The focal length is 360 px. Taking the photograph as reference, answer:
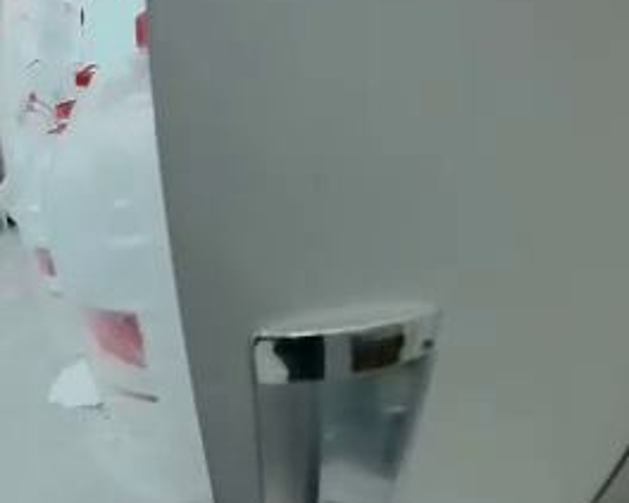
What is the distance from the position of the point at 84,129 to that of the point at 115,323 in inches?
6.61

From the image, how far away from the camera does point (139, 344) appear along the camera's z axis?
289 mm

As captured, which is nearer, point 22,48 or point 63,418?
point 63,418

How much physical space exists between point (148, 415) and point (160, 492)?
0.133 meters

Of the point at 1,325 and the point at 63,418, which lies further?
the point at 1,325

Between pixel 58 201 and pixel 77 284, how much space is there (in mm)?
77

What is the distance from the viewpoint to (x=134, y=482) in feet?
1.174

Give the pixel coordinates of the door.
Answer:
(432,96)

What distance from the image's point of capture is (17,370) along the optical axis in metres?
0.592

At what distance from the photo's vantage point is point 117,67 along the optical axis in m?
0.260

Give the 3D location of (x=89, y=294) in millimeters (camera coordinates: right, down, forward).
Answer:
(-200, 31, 283)

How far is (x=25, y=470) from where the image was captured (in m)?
0.349

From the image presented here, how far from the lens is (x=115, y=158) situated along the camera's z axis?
10.21 inches

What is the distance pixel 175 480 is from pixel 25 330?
747 mm

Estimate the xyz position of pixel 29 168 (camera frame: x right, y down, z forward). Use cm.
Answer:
(-49.5, -17.6, 53.8)

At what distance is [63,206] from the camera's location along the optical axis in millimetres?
269

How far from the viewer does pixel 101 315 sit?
0.946 feet
